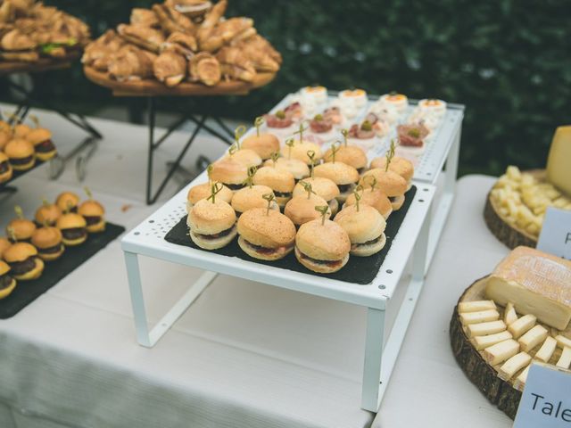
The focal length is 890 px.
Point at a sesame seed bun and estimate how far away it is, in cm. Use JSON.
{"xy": [266, 234], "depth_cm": 101.1}
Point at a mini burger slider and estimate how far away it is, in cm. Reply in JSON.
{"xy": [322, 246], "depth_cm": 98.4}
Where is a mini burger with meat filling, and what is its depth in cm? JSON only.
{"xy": [211, 222], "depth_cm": 103.1}
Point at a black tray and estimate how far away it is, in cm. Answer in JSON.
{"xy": [289, 262], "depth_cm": 103.1}
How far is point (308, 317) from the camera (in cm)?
122.0
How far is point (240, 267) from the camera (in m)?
1.02
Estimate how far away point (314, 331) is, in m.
1.19
